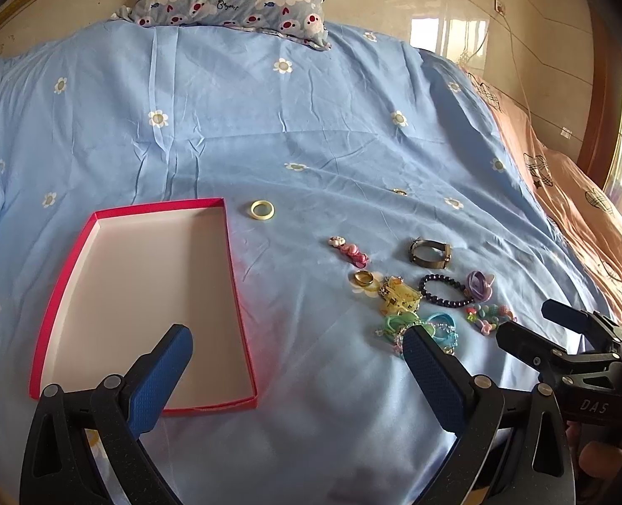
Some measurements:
If you measured straight from the spot at (x=462, y=347) to the spot at (x=139, y=189) with a ruler, what would you get? In inches, please.
approx 22.5in
I need to know which is nearer the camera, the spot at (x=381, y=384) or the spot at (x=139, y=189).
Should be the spot at (x=381, y=384).
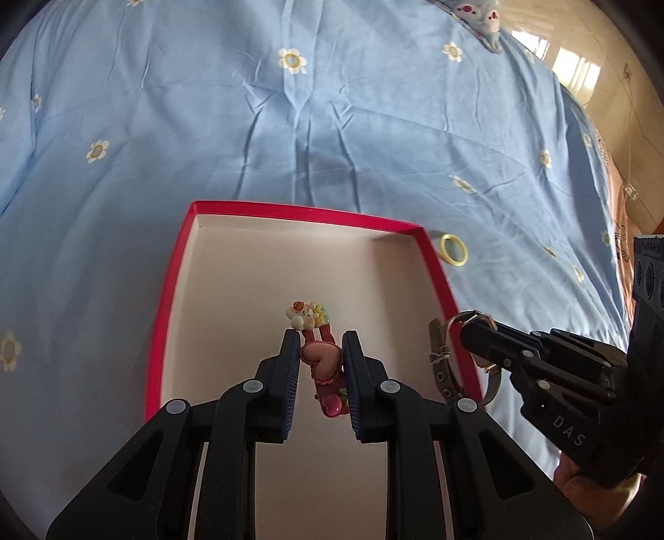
If you measured straight from the spot at (x=351, y=327) to the spot at (x=410, y=371) with a ruler, what would you get? In inches, please.
approx 2.2in
I need to know which is nearer the camera, the spot at (x=220, y=358) or the spot at (x=410, y=371).
Should be the spot at (x=220, y=358).
